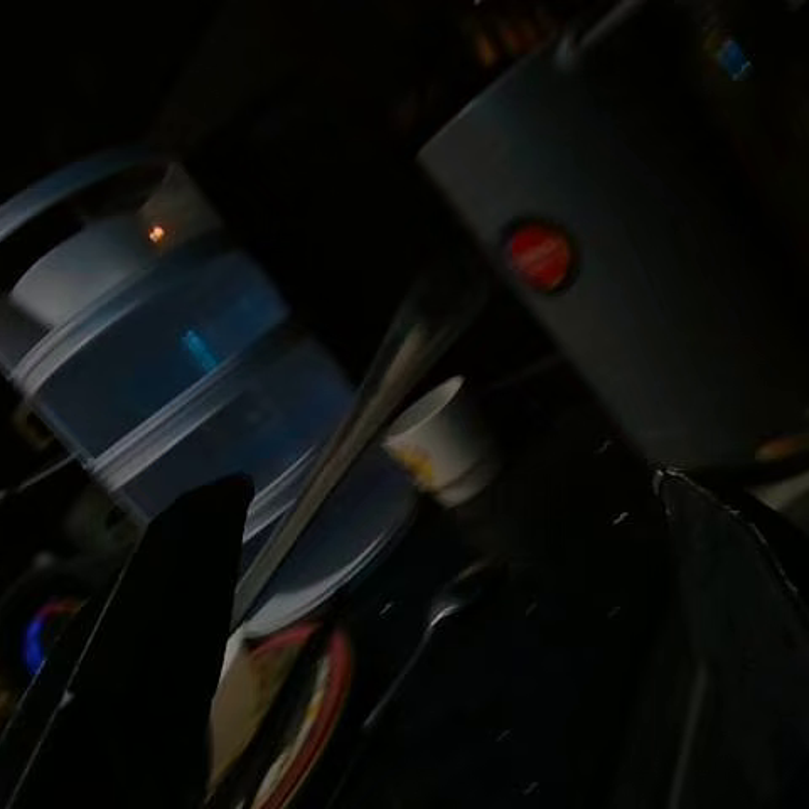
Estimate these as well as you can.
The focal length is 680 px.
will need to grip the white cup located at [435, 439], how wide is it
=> I'd say 7.3 centimetres.
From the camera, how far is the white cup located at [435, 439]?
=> Maybe 56.6 centimetres.
